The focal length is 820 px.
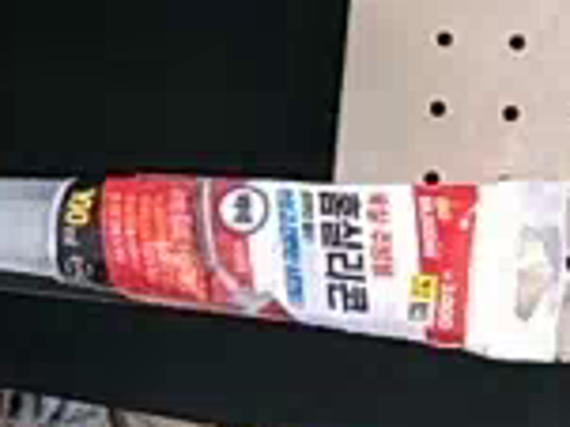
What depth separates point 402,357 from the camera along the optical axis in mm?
407

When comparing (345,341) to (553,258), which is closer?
(553,258)

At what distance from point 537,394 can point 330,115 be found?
172mm

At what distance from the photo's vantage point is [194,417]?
439mm

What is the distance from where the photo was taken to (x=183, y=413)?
0.44 m

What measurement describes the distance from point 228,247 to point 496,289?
79mm

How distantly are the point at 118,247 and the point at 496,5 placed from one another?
18.4 centimetres

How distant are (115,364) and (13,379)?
7.1cm

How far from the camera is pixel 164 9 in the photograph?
46.3cm

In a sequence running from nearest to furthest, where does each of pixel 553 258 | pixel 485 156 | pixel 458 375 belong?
pixel 553 258 < pixel 485 156 < pixel 458 375

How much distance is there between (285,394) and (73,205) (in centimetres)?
20.7

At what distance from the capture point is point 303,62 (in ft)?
1.43

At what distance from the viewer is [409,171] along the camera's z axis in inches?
13.22

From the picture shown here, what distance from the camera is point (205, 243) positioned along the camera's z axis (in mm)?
248

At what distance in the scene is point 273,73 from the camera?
1.446 feet

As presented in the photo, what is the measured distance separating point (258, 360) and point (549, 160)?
184 mm

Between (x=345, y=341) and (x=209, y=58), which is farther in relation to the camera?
(x=209, y=58)

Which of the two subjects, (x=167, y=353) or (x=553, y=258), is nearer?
(x=553, y=258)

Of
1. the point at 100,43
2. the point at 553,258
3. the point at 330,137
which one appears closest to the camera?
the point at 553,258

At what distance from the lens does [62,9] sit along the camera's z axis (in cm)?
48.4

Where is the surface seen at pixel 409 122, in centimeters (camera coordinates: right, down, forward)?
(5.0, -3.7, 33.7)

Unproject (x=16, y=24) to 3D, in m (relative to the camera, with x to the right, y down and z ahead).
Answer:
(-0.162, -0.114, 0.492)

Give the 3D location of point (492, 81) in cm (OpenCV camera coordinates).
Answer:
(8.2, -5.3, 33.2)
